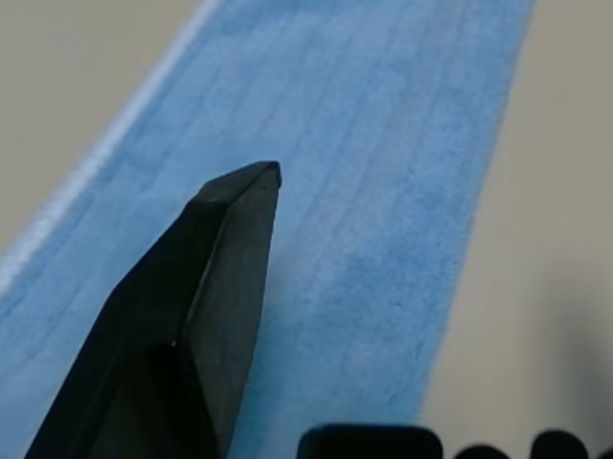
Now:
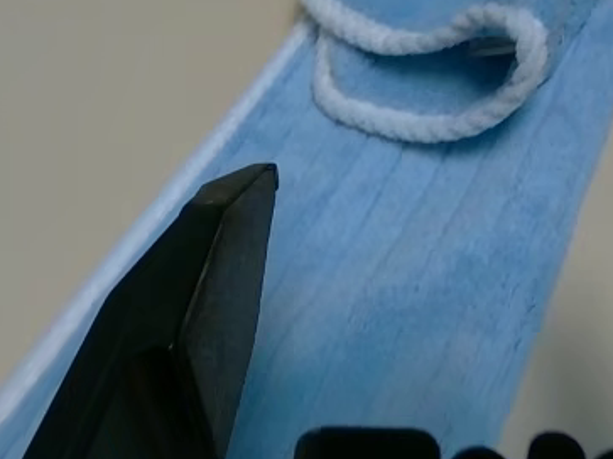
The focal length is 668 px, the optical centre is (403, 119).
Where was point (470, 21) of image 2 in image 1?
moved
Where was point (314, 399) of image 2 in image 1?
hidden
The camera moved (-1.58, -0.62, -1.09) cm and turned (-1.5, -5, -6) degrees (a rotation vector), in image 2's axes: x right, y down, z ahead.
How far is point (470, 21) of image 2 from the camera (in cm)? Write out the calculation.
Same point in image 1: it moved, so can't triangulate
Depth ≈ 19.2 cm
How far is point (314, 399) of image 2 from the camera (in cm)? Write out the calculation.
Same point in image 1: hidden, so can't triangulate
Depth ≈ 16.7 cm
